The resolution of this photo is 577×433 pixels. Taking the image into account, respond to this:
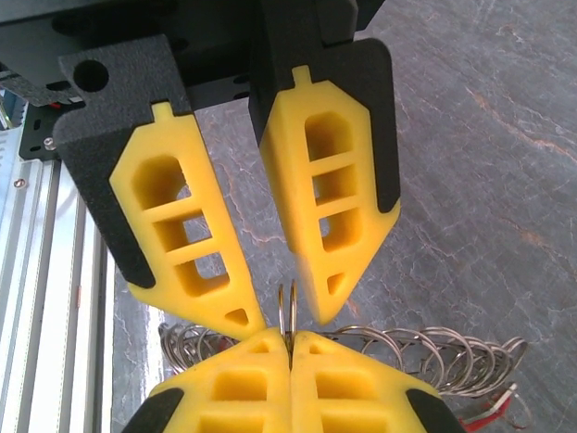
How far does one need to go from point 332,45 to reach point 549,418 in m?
0.294

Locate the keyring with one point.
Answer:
[289, 304]

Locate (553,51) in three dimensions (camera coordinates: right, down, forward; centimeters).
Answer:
(31.5, -19.6, 42.0)

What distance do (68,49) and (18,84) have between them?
2.6 centimetres

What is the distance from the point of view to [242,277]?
88 millimetres

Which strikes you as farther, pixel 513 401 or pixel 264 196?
pixel 264 196

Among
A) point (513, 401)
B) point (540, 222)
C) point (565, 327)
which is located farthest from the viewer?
point (540, 222)

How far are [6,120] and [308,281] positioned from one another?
1.502 ft

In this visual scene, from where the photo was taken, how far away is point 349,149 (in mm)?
87

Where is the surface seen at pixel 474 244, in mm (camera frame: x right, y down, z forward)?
(160, 24, 307)

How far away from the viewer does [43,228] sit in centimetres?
33.8

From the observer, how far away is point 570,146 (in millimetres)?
352

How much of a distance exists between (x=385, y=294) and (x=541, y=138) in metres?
0.237

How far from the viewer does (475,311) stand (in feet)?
0.920

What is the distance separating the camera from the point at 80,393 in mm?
268

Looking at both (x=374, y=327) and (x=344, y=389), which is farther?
(x=374, y=327)

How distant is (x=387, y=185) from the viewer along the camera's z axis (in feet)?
0.298

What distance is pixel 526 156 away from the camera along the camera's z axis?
34.9 centimetres
